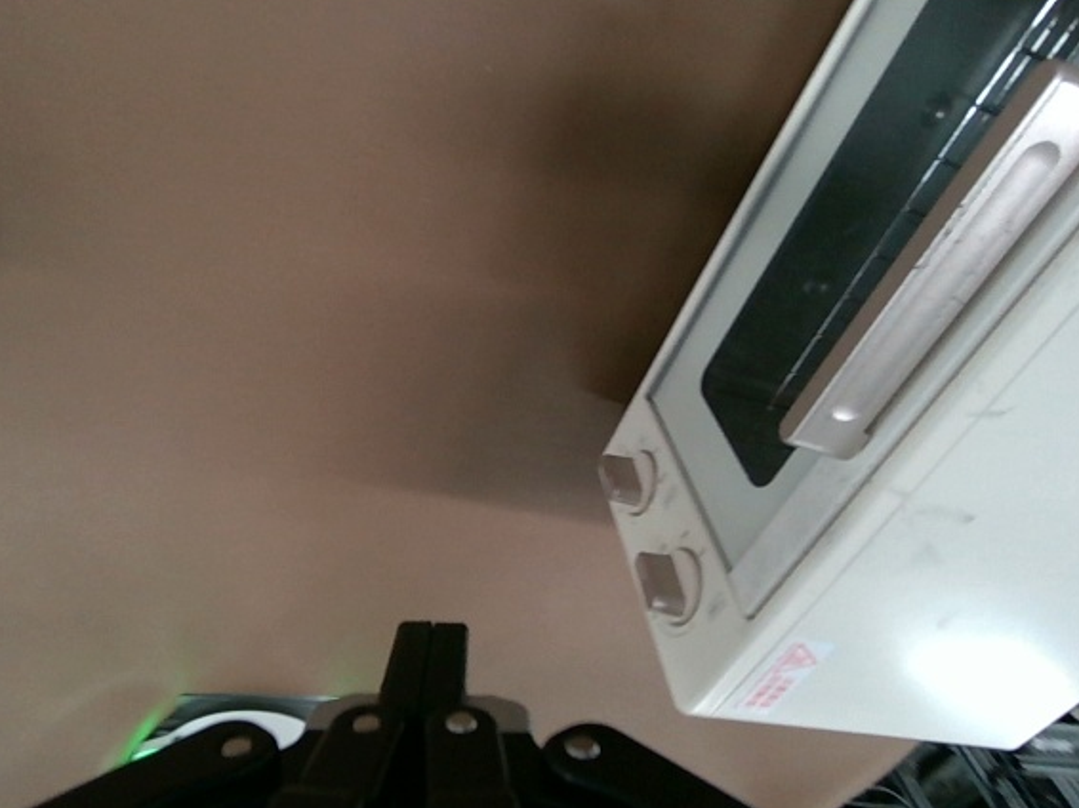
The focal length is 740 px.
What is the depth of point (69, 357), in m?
0.414
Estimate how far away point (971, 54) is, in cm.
31.1
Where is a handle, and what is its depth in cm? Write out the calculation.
Pixel: (936, 294)
Edges: (912, 241), (976, 289)
Apparent size = √((976 - 912)² + (289 - 241)²) = 80 px
Actual size ≈ 2.5 cm
Distance = focal length × actual size / apparent size = 740 × 2.5 / 80 = 23.1 cm
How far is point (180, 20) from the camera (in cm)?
32.2
